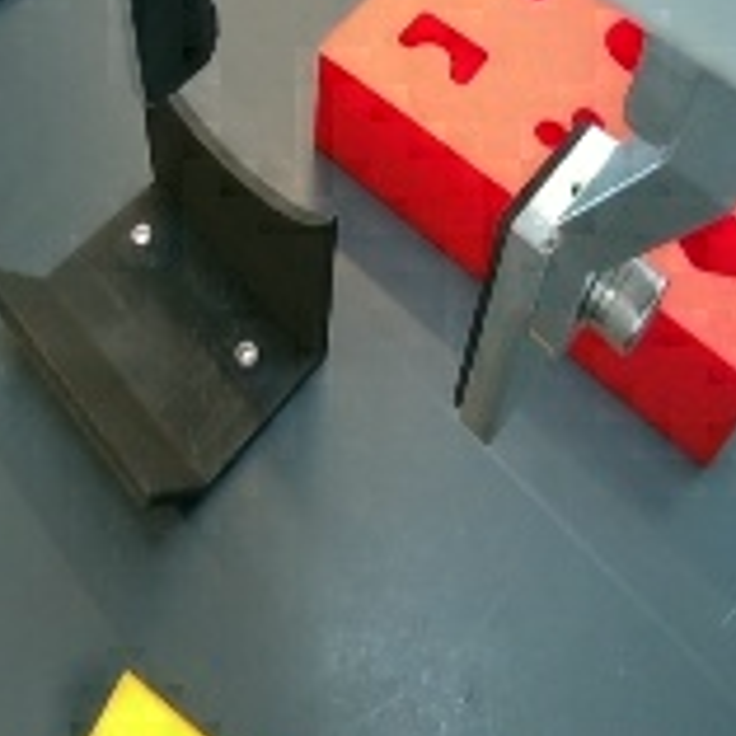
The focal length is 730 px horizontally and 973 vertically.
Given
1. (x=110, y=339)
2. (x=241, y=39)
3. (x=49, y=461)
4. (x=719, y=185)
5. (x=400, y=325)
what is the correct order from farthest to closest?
1. (x=241, y=39)
2. (x=400, y=325)
3. (x=110, y=339)
4. (x=49, y=461)
5. (x=719, y=185)

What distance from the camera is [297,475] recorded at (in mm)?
320

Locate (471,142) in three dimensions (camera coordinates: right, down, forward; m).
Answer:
(0.047, -0.079, 0.346)

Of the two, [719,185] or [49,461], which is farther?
[49,461]

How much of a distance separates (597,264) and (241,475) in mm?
231

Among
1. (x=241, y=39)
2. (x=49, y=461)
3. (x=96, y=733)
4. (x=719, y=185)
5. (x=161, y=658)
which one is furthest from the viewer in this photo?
(x=241, y=39)

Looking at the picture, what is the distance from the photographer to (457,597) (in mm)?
306

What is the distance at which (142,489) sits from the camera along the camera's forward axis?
0.269m

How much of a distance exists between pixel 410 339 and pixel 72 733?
0.196 metres

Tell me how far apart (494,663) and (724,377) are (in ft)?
0.418

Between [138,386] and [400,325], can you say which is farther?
[400,325]

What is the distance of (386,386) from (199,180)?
114 millimetres

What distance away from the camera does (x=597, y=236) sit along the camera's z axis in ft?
0.351

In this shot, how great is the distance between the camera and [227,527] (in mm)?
306

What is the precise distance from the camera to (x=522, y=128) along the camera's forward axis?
353mm

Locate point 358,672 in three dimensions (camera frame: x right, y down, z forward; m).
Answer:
(-0.004, 0.089, 0.288)

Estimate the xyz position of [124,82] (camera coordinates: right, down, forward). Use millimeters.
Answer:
(-143, -126, 413)

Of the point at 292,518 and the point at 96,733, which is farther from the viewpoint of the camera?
the point at 292,518

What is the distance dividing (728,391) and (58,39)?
38.4cm

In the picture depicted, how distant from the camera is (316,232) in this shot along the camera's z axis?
291 mm

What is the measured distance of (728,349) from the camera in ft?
1.018

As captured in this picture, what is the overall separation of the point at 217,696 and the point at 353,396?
117 millimetres

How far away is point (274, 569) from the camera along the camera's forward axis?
0.301 m
